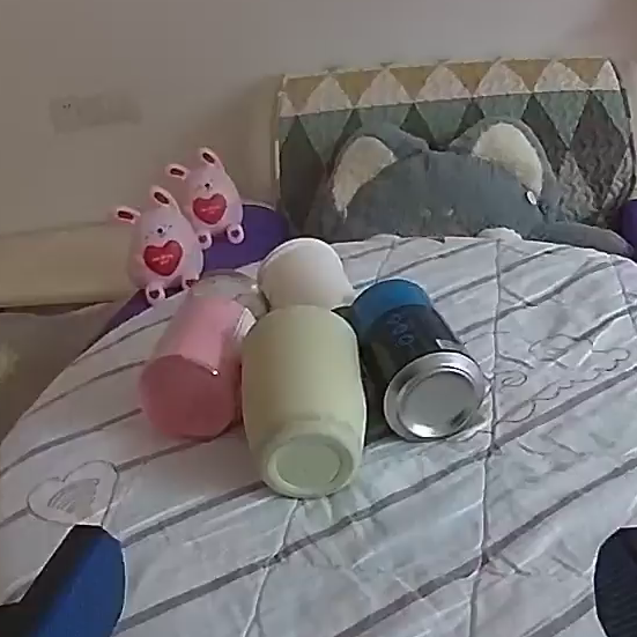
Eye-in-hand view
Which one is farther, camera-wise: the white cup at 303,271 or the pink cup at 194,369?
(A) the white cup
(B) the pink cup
A

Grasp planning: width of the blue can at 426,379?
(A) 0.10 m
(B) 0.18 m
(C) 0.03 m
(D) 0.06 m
D

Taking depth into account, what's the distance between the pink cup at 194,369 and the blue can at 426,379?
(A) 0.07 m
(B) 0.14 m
B

